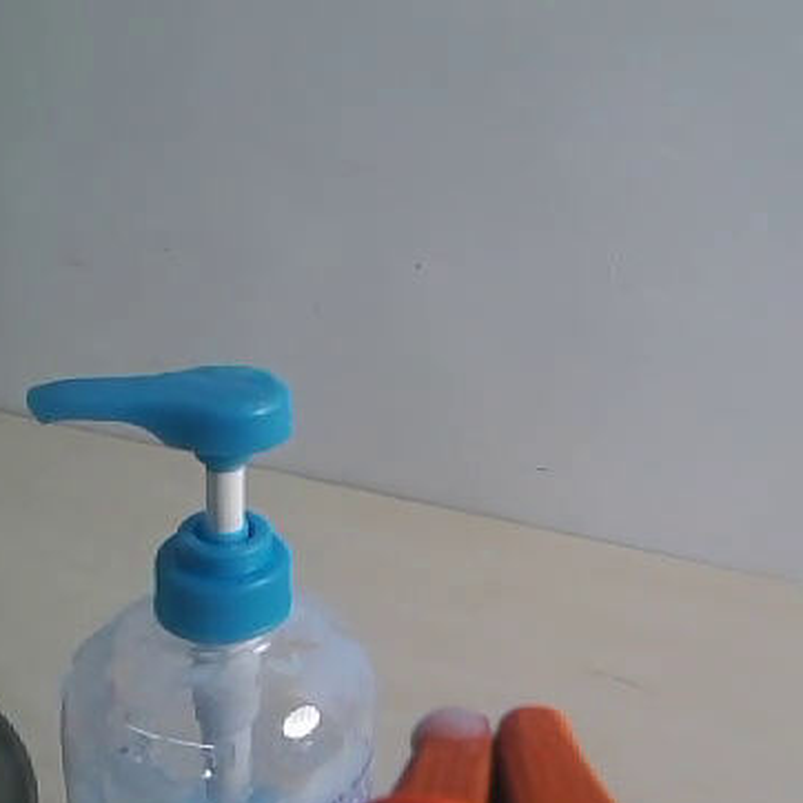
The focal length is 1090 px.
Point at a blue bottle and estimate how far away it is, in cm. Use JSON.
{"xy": [220, 704], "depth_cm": 28.7}
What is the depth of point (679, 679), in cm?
61.1
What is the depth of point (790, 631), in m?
0.661
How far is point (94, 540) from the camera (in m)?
0.681
